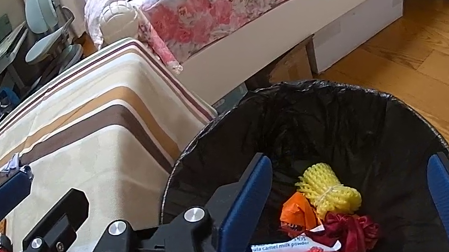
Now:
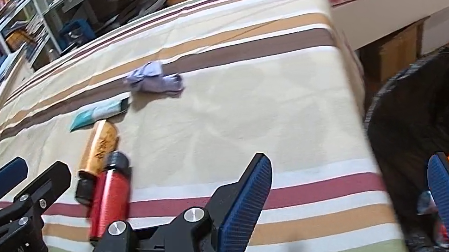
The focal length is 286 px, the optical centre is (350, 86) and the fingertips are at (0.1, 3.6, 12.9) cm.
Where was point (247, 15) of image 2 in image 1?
[77, 95]
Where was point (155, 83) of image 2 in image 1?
[16, 174]
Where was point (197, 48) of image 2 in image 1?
[44, 135]
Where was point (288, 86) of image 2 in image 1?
[80, 171]
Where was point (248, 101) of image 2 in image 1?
[60, 187]
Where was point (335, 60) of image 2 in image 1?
[114, 140]
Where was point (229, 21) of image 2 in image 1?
[67, 104]
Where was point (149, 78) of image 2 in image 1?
[12, 170]
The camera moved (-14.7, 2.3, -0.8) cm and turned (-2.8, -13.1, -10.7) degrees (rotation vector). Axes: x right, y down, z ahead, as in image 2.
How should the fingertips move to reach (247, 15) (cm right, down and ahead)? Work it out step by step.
Match in image 1: (77, 95)
Lens distortion: too large to triangulate
Depth by eye ≈ 29.5 cm
Right of the camera ≈ -11.4 cm
Down from the camera ≈ -8.0 cm
From the fingertips = (right, down, depth) - fingertips = (-11.4, -8.0, 29.5) - (0.1, 3.6, 12.9) = (-11.5, -11.6, 16.6) cm
Would the fingertips close on that exact spot? no
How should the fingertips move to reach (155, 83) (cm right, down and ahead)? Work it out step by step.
Match in image 1: (16, 174)
Lens distortion: too large to triangulate
Depth by eye ≈ 20.2 cm
Right of the camera ≈ -16.6 cm
Down from the camera ≈ -0.3 cm
From the fingertips = (right, down, depth) - fingertips = (-16.6, -0.3, 20.2) - (0.1, 3.6, 12.9) = (-16.7, -3.9, 7.3) cm
Would the fingertips close on that exact spot? no
